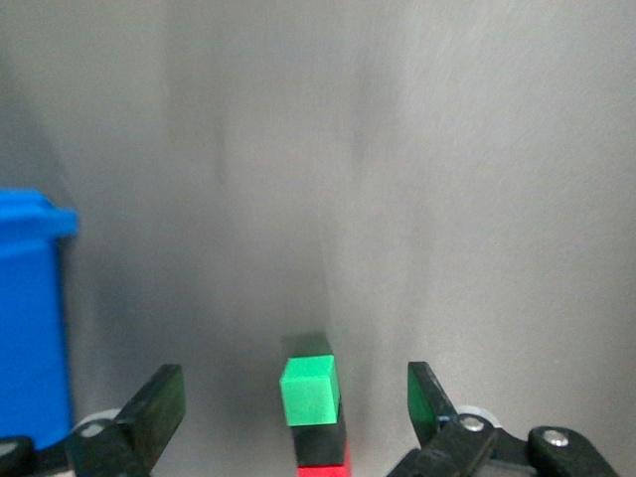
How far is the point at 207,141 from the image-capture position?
0.28m

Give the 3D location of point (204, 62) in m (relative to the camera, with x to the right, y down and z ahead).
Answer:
(-0.081, -0.126, 0.267)

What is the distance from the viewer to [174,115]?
275 millimetres

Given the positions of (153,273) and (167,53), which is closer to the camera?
(167,53)

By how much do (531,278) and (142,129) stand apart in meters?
0.30

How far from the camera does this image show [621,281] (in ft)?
0.86

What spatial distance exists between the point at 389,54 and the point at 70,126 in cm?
23.7

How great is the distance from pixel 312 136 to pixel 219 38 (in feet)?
0.30

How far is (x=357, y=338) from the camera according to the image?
0.943ft

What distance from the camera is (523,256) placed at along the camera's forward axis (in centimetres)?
26.5

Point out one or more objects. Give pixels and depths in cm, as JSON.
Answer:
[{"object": "green cube", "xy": [309, 390], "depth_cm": 24.7}, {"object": "black cube", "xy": [318, 443], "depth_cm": 27.4}]

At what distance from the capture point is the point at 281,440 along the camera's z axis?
30.8 cm

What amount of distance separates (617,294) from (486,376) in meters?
0.10

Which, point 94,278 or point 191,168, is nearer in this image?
point 191,168

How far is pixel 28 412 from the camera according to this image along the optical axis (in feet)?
0.88

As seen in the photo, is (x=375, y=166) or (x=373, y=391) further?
(x=373, y=391)

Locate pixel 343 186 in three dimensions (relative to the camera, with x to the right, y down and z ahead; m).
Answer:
(0.016, -0.040, 0.271)

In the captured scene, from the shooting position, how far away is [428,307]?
27.8 centimetres
